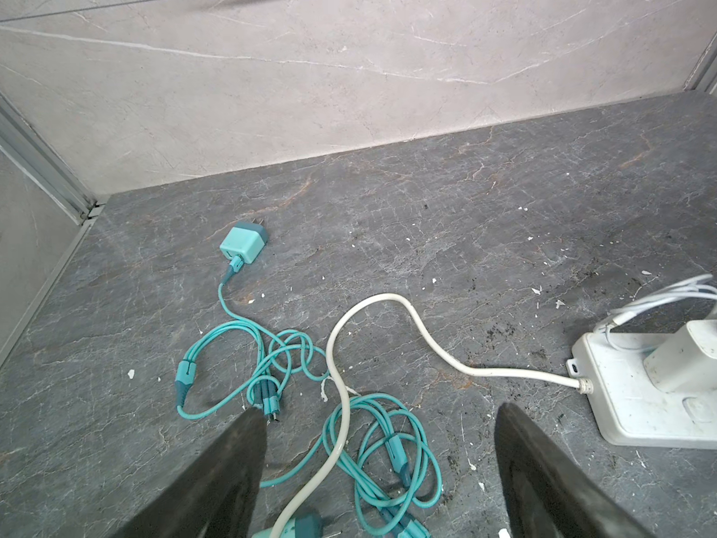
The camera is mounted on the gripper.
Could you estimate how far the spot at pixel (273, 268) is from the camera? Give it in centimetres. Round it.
Approx. 40 centimetres.
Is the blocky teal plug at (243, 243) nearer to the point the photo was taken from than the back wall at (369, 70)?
Yes.
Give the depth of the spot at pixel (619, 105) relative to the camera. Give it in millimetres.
Approx. 523 millimetres.
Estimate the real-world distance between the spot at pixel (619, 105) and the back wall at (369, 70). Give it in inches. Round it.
Approx. 19 inches.
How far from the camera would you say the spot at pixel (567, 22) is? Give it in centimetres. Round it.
Approx. 46 centimetres.
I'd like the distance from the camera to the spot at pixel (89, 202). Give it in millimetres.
Approx. 570 millimetres.
